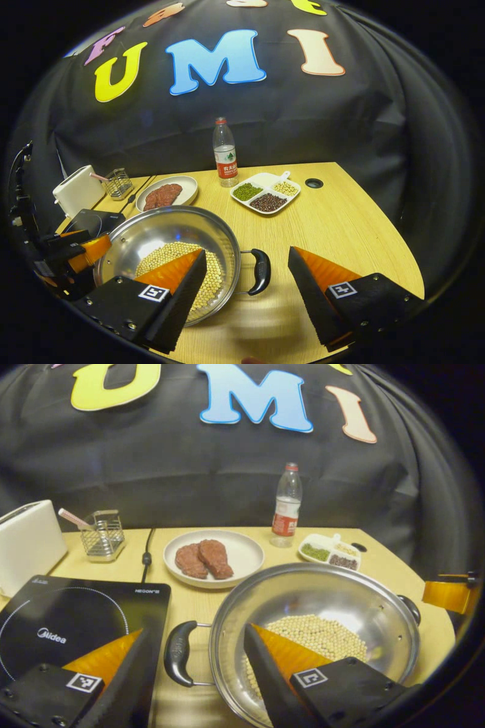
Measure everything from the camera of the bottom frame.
The real-world distance between the black induction cooktop at <69, 623> and the white plate at <246, 554> is approximately 37.9 centimeters.
The real-world distance between the surface at <286, 536> and the steel pot at <319, 611> is approximately 24.4 centimeters.
The real-world distance between the surface at <33, 602> and the surface at <120, 498> is approximately 42.9 centimeters.
The real-world distance between the surface at <61, 490> and the surface at <116, 516> is approximately 28.4 centimeters.
The real-world distance between the surface at <133, 657> and the surface at <129, 496> is approximately 54.0 centimeters.
The difference in camera distance, the steel pot at <319, 611> minus the black induction cooktop at <69, 623>, is 13.8 centimeters.
The camera sees the surface at <116, 516> at a depth of 39.2 centimeters.
Given the white plate at <246, 554> and the surface at <33, 602>, the farther one from the lens is the white plate at <246, 554>.
